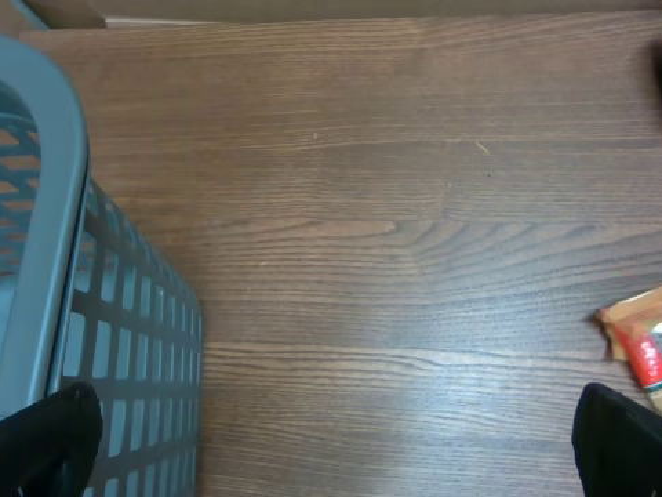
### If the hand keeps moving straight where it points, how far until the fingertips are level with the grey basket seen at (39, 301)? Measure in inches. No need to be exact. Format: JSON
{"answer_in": 2}

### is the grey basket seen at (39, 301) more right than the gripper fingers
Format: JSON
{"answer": false}

